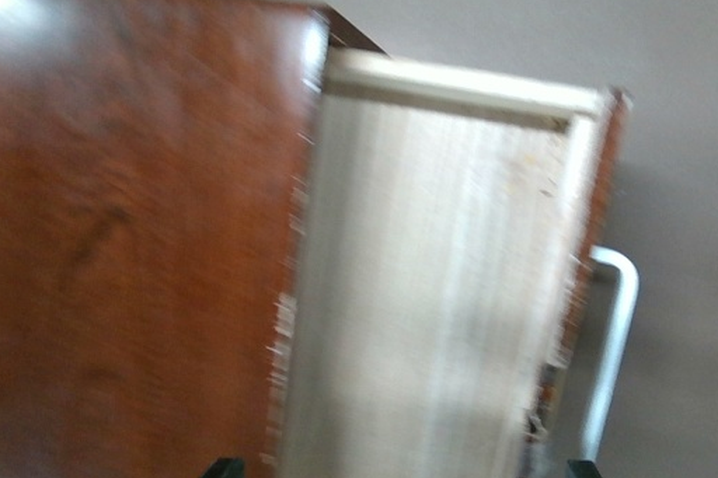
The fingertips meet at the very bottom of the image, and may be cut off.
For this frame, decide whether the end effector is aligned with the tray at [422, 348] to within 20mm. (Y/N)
Y
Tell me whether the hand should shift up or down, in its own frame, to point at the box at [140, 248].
It's up in the gripper's frame.
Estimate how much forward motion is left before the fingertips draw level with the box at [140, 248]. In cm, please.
Something like 12.8cm.
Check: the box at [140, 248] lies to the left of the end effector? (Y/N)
Y
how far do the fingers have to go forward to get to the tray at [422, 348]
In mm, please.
The tray at [422, 348] is 198mm ahead.
